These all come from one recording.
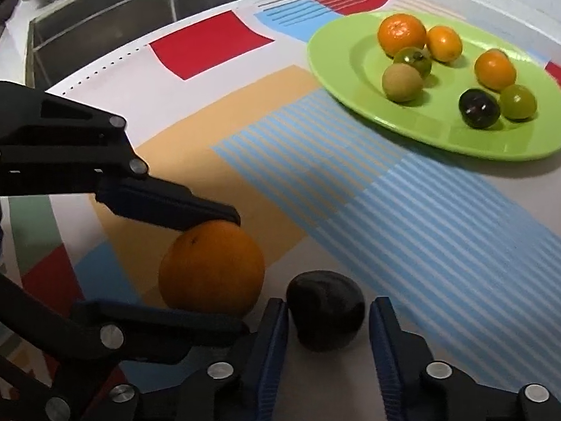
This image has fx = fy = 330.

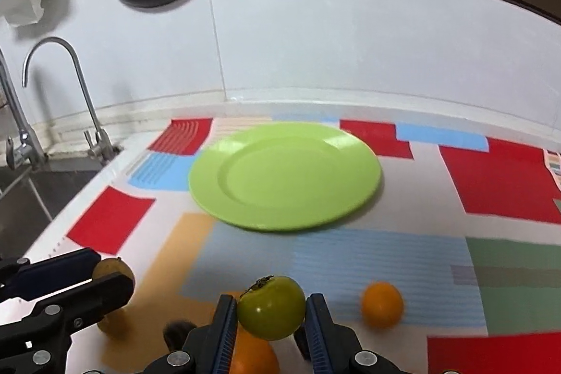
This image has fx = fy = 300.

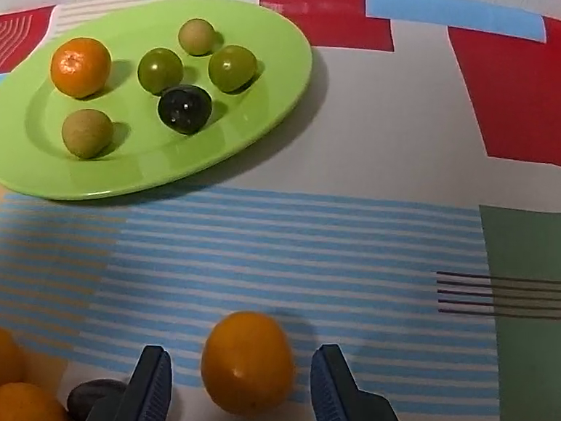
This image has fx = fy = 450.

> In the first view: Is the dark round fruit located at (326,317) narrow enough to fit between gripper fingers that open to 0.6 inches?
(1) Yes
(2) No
(2)
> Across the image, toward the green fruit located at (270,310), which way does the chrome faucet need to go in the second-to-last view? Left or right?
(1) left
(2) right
(2)
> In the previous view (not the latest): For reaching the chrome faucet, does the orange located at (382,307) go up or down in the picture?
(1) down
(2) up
(2)
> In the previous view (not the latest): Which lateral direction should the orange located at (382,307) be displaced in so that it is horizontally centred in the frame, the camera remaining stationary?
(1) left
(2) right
(1)
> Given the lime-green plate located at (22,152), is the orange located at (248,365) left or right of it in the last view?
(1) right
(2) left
(1)
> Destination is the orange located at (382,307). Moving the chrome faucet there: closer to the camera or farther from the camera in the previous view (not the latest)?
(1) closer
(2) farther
(1)
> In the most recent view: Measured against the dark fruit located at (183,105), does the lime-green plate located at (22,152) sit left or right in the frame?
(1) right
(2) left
(2)
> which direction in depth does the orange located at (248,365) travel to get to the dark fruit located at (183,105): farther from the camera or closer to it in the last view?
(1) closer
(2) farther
(2)
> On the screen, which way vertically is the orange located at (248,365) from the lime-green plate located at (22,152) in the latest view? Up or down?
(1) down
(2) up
(1)
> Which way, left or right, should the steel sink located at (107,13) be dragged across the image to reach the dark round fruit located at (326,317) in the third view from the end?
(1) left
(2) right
(2)
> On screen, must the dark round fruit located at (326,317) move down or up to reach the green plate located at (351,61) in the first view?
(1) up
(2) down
(1)
